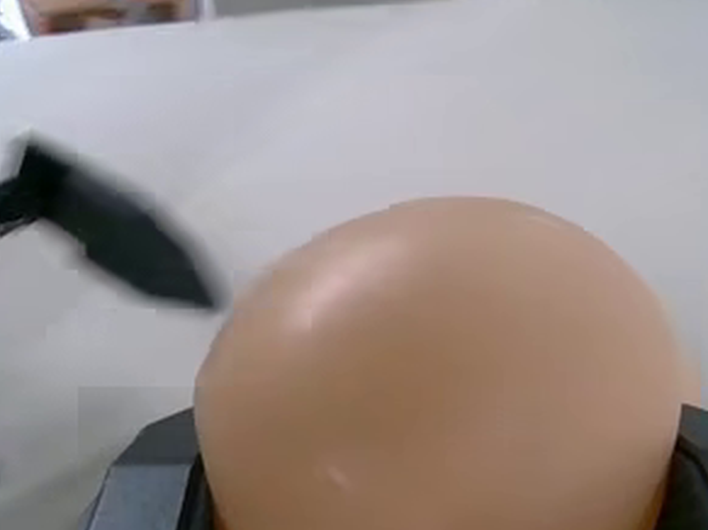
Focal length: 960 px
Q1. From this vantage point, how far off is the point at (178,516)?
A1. around 2.8 in

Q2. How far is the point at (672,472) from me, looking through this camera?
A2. around 3.1 in

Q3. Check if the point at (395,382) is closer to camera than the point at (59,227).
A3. yes

